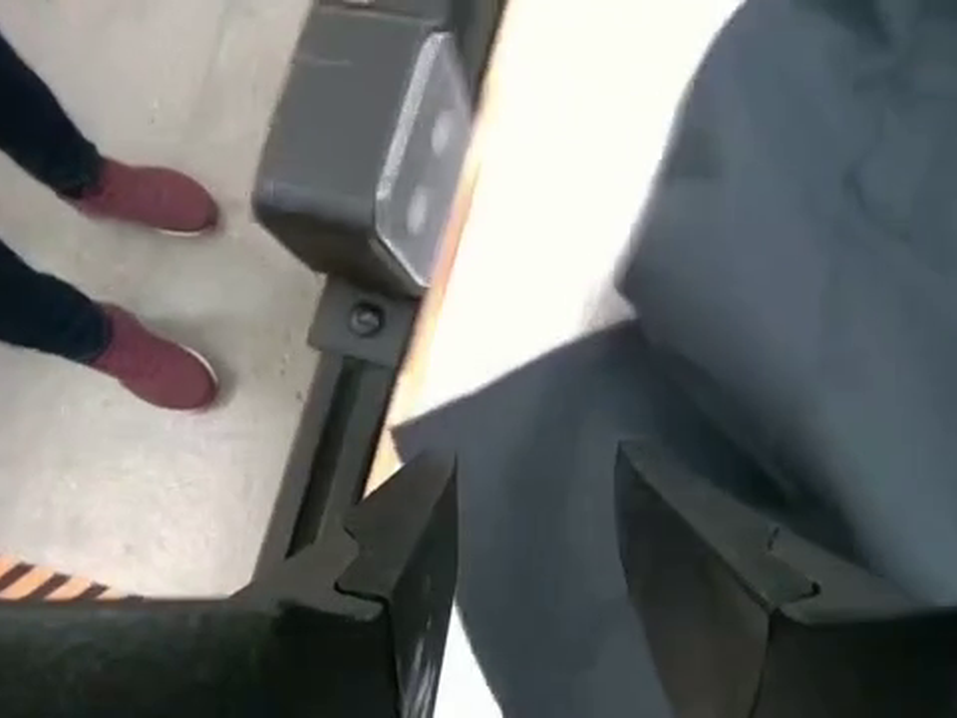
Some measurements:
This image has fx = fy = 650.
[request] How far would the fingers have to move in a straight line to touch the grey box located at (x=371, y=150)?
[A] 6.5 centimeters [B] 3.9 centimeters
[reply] [A]
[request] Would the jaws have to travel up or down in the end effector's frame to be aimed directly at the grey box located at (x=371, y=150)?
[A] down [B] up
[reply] [B]
